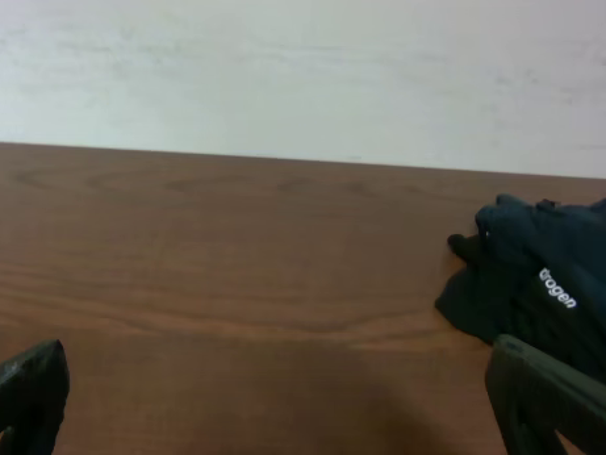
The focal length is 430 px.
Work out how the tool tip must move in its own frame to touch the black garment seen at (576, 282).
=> 22.6 centimetres to the right; 10.6 centimetres down; 19.8 centimetres forward.
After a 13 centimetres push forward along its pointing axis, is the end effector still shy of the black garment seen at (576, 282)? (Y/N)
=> Y.
